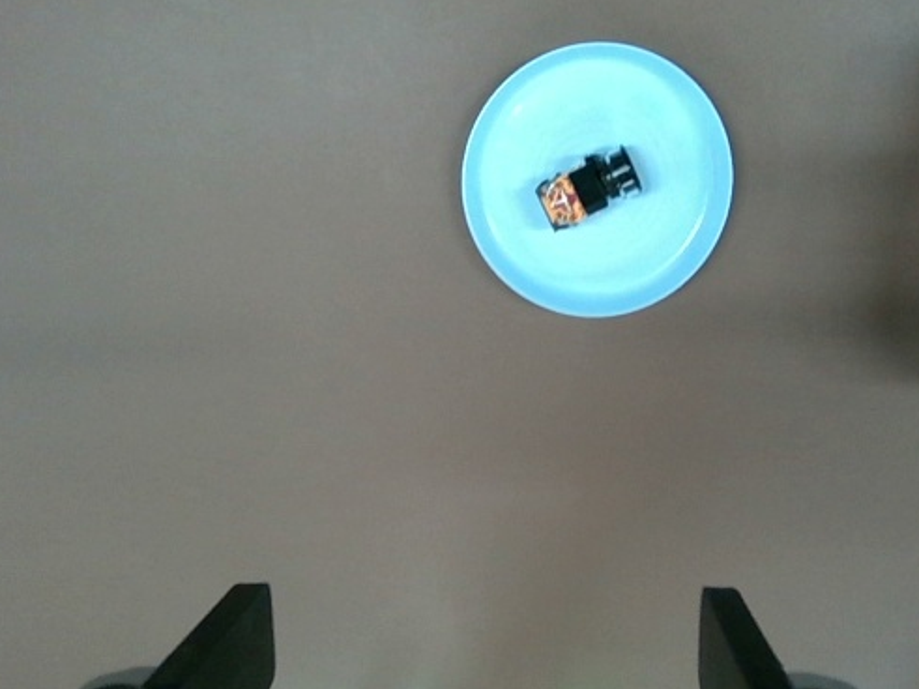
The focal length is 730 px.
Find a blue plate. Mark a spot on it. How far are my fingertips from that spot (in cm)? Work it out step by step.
Where the fingertips would meet: pixel (486, 626), depth ≈ 16.4 cm
Blue plate: pixel (594, 96), depth ≈ 48.9 cm
Ahead = object depth - fingertip depth = 48.9 - 16.4 = 32.5 cm
Right of the fingertips ≈ 5.2 cm
Down from the fingertips ≈ -23.5 cm
Distance = √(ahead² + right² + down²) = √(32.5² + 5.2² + (-23.5)²) = 40.4 cm
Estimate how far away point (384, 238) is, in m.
0.54
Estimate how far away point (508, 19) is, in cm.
48.4
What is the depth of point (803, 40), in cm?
47.8
